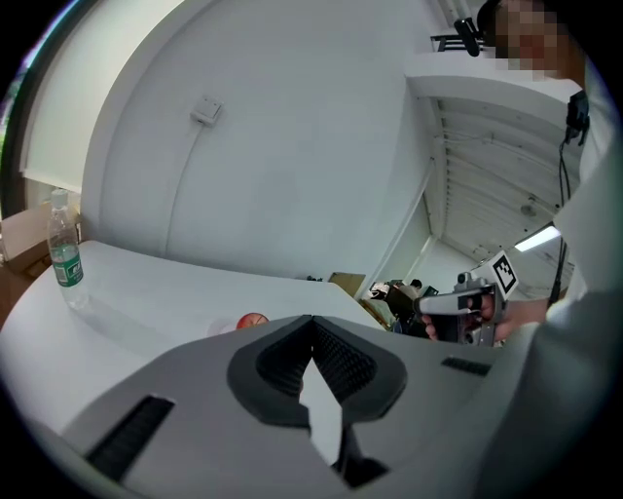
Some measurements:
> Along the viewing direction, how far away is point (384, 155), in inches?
Around 33.5 in.
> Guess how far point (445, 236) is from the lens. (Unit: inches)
I'd say 138.7 in.
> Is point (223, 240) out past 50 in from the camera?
No.
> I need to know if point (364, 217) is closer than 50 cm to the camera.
No.
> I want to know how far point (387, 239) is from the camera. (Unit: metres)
Depth: 1.504 m.
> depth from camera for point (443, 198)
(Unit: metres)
Roughly 2.114 m.
